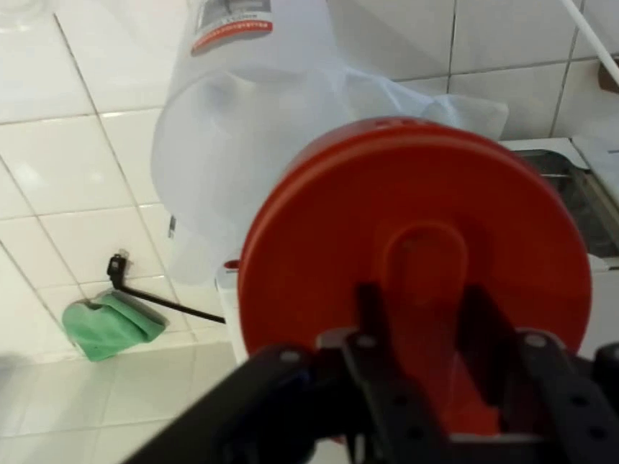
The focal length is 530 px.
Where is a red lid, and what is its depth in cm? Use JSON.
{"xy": [409, 209], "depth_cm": 16.1}
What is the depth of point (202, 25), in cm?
32.8
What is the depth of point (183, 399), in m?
0.695
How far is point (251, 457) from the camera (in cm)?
10.1
